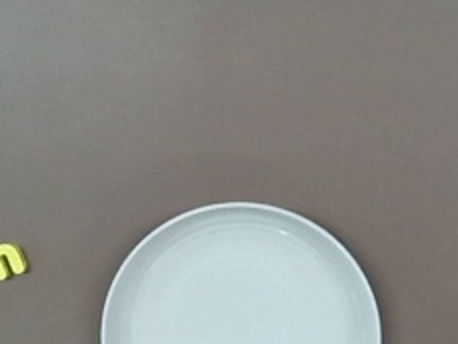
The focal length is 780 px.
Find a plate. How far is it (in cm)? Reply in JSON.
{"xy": [243, 331], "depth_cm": 56.7}
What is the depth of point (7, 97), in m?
0.550
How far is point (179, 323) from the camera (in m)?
0.567
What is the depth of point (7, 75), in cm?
54.8
